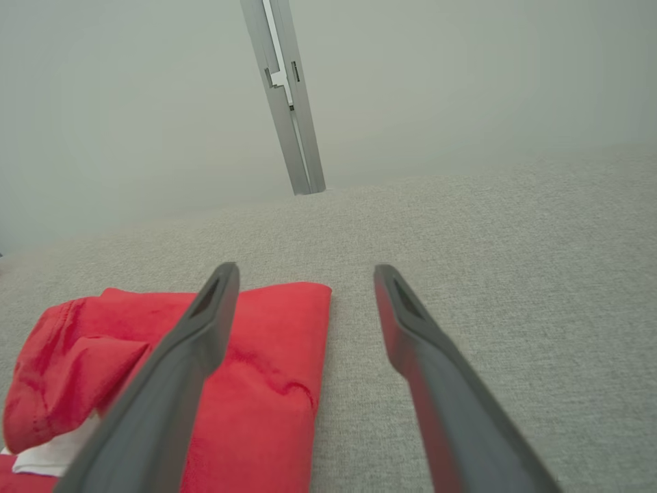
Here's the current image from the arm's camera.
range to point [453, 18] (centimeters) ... 57.5
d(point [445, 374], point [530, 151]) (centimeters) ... 75.1
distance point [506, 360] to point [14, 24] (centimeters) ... 95.6
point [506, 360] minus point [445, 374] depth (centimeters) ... 12.3
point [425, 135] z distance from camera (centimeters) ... 68.3
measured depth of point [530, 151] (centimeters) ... 69.5
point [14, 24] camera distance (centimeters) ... 57.9
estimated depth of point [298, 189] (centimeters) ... 76.0
